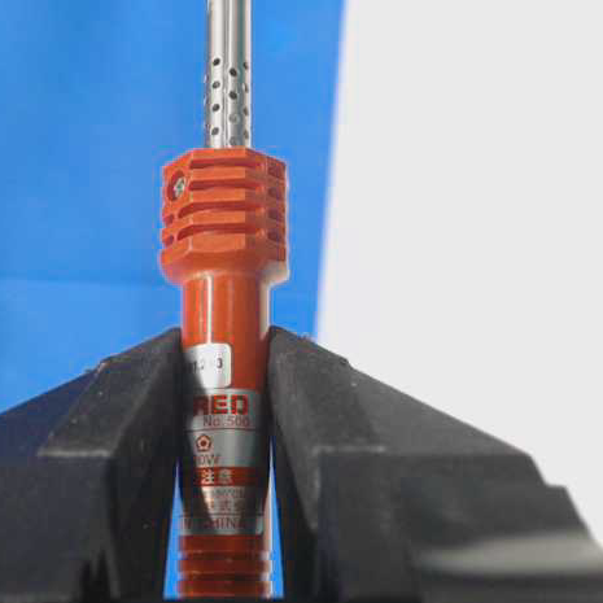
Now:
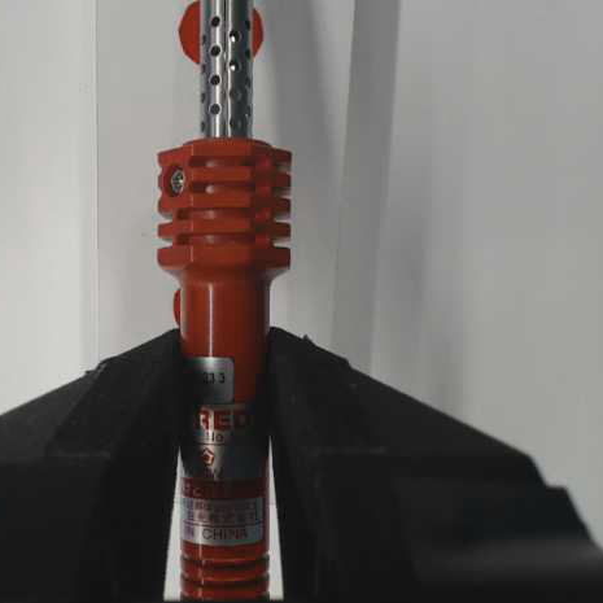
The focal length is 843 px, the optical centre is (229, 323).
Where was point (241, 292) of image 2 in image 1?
moved
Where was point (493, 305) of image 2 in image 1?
out of view
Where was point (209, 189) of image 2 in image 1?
moved
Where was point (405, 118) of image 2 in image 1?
out of view
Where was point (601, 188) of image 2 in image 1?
out of view
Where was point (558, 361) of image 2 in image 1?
out of view
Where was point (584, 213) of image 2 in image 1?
out of view
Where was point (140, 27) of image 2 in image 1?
out of view
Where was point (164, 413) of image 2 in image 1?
on the gripper
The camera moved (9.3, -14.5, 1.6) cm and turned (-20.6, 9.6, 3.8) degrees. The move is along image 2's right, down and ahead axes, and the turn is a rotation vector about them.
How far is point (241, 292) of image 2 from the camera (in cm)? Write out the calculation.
Same point in image 1: it moved, so can't triangulate
Estimated depth ≈ 14.7 cm
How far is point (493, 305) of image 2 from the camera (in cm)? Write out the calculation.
Same point in image 1: out of view, so can't triangulate
Estimated depth ≈ 21.6 cm
